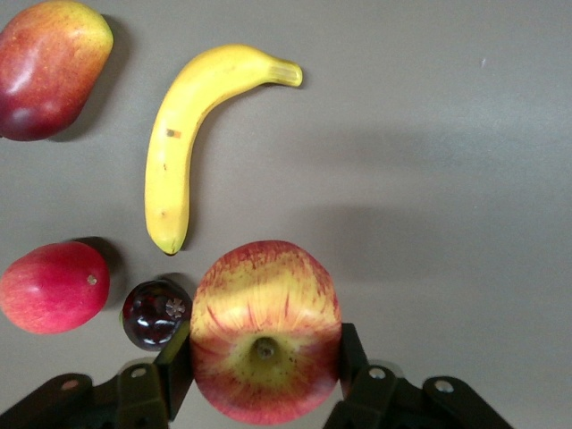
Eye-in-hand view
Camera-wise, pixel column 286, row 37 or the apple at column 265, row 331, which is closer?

The apple at column 265, row 331

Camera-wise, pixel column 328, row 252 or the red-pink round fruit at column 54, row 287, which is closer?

The red-pink round fruit at column 54, row 287

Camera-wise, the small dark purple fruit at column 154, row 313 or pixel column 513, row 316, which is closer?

The small dark purple fruit at column 154, row 313

